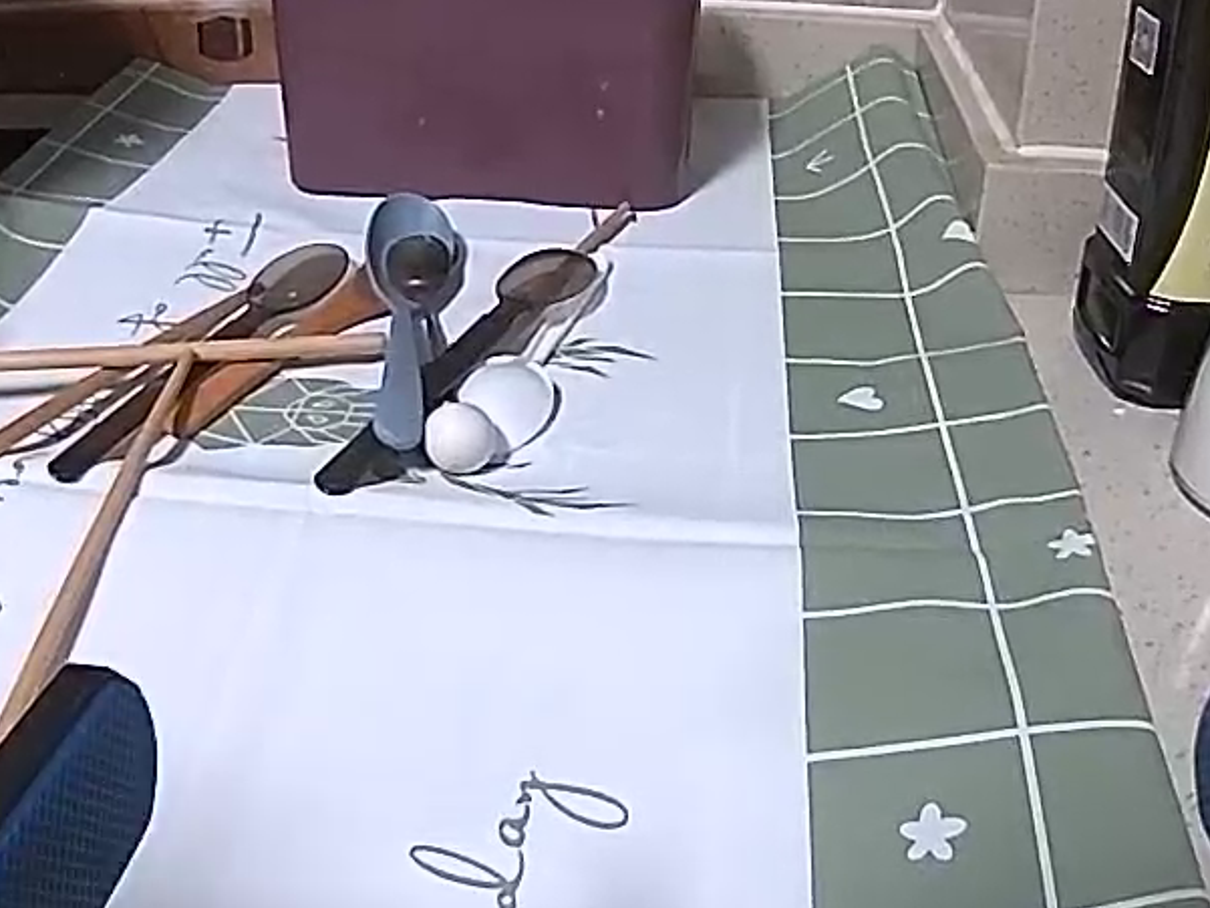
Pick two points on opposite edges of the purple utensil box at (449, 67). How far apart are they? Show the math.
Real size ≈ 17.8 cm
Endpoints: (281, 65), (692, 70)
Apparent size = √((692 - 281)² + (70 - 65)²) = 411 px
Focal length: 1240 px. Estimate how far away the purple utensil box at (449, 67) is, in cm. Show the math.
Depth = focal length × real size / apparent size = 1240 × 17.8 / 411 = 53.7 cm
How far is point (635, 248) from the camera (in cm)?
49.8
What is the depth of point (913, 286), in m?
0.469
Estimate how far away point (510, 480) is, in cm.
36.1
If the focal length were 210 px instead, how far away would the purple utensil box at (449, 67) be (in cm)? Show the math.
Depth = focal length × real size / apparent size = 210 × 17.8 / 411 = 9.1 cm
